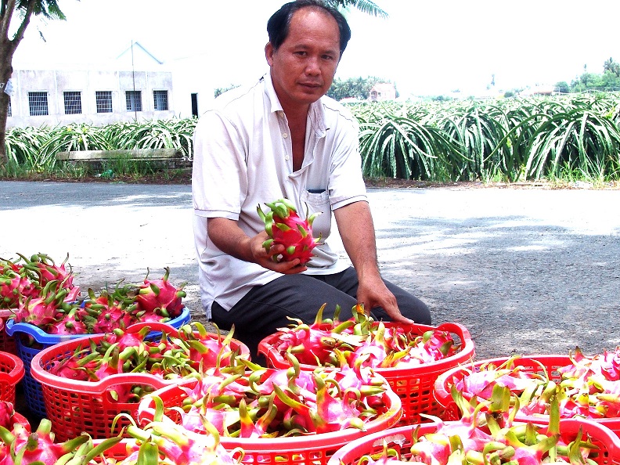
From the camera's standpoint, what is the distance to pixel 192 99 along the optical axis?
128ft

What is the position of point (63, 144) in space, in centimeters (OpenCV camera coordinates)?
(-535, -191, 1601)

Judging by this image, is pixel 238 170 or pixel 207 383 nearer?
pixel 207 383

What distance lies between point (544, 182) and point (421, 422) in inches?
358

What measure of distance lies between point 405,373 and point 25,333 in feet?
5.30

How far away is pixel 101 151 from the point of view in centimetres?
1429

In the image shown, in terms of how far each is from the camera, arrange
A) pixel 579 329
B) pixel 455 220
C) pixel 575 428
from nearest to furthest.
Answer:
pixel 575 428
pixel 579 329
pixel 455 220

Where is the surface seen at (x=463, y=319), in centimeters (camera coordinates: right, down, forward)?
(84, 47, 411)

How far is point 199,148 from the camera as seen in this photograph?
115 inches

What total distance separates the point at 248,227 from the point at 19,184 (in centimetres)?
1144

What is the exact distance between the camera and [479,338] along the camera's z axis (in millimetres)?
3769

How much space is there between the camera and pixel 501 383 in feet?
6.17

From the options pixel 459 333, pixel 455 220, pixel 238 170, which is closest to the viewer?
pixel 459 333

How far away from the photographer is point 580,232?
6807 millimetres

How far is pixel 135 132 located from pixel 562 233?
11.4 m

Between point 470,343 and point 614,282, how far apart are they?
294 cm

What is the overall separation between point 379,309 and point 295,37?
1.14m

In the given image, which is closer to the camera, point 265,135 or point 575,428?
point 575,428

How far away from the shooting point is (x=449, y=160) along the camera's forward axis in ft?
38.1

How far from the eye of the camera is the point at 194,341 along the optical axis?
2082 millimetres

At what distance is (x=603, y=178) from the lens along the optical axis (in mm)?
10698

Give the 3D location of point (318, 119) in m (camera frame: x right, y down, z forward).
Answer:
(0.03, -0.48, 3.17)

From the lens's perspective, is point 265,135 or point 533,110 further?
point 533,110
